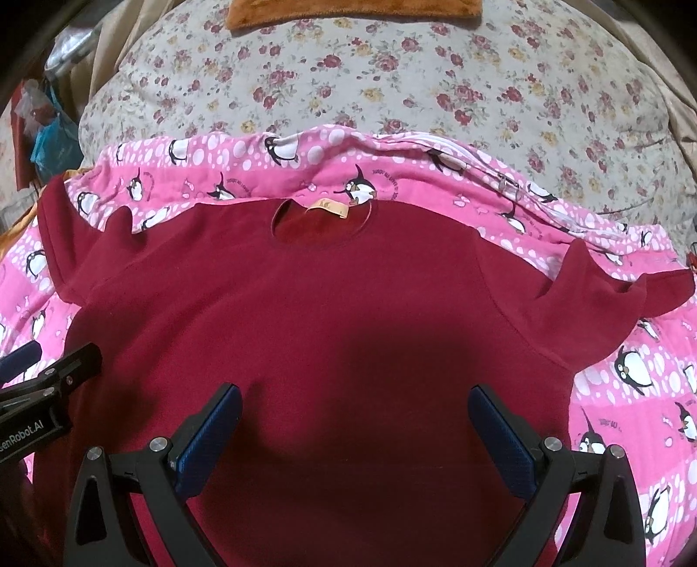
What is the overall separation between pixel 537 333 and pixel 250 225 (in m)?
0.27

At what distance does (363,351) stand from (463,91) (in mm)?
348

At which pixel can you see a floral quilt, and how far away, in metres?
[392,78], 0.249 metres

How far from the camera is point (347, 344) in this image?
0.483 feet

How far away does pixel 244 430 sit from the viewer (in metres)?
0.11

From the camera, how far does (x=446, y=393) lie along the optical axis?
4.87 inches

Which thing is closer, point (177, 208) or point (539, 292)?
point (539, 292)

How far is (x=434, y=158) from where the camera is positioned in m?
0.26

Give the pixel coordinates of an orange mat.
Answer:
(348, 9)

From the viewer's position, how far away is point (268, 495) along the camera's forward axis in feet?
0.30

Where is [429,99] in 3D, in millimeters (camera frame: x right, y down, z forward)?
(100, -263, 252)

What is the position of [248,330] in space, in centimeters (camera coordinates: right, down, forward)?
(-6.1, 1.3, 15.2)

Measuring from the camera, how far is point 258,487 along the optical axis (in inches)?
3.65

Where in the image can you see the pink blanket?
(631, 392)

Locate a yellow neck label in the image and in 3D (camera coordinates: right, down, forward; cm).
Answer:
[327,208], at (-2.4, -10.4, 26.7)

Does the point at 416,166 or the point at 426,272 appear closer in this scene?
the point at 426,272

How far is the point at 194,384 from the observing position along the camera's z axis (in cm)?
12.4

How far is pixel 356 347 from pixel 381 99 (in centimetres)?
30.8

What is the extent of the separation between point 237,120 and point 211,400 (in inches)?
14.95

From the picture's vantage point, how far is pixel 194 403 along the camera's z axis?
116 mm

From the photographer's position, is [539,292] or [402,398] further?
[539,292]
